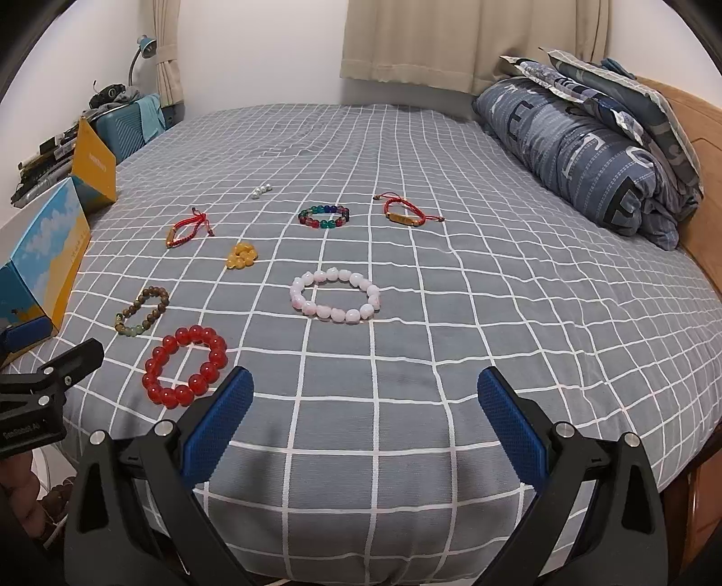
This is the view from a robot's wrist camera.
**Question:** Where in the image can you see the bed?
**Answer:** (451, 316)

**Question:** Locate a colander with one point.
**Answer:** no colander visible

**Question:** I need to know which is nearer the camera, pixel (375, 134) or pixel (414, 241).
**Answer:** pixel (414, 241)

**Question:** Does the folded blue quilt @ (582, 153) lie beyond 9 inches of the camera? (Y/N)
**Answer:** Y

